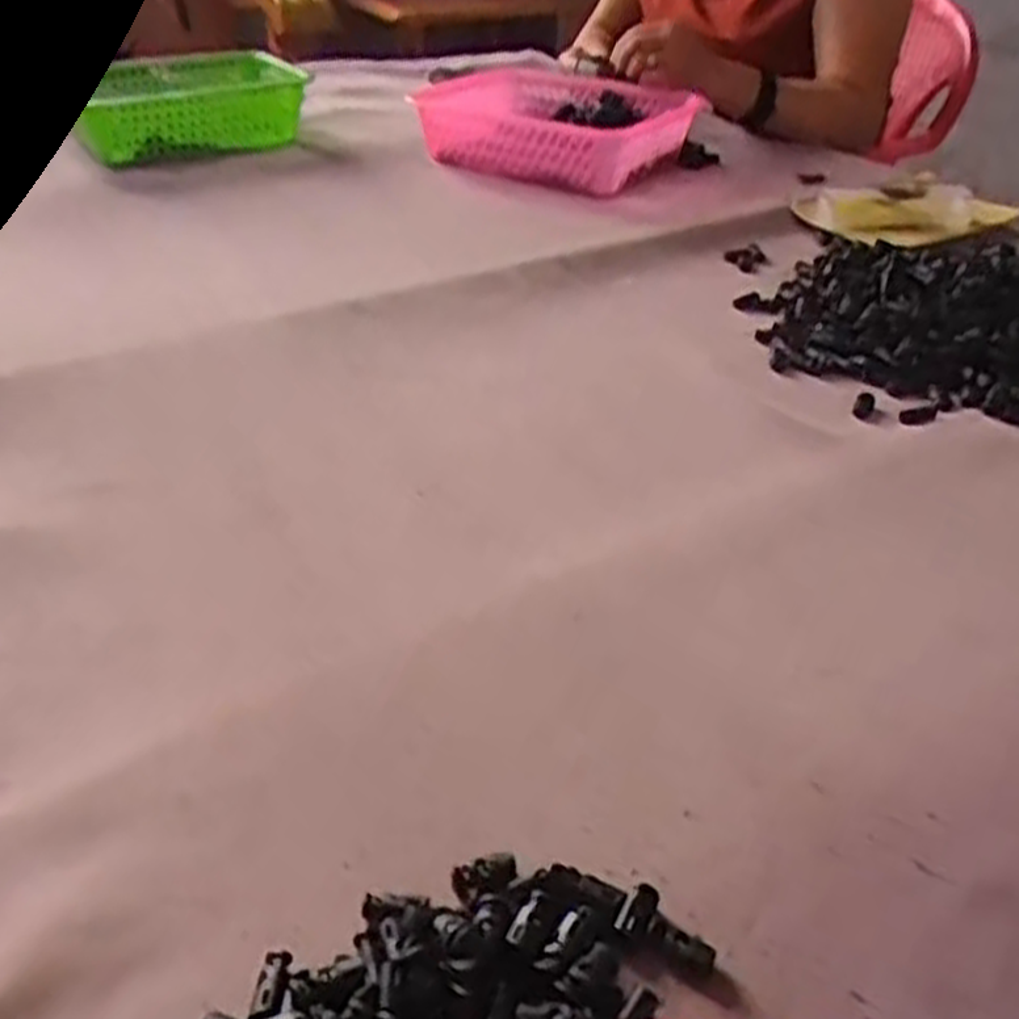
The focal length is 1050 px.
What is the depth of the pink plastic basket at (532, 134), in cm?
122.9
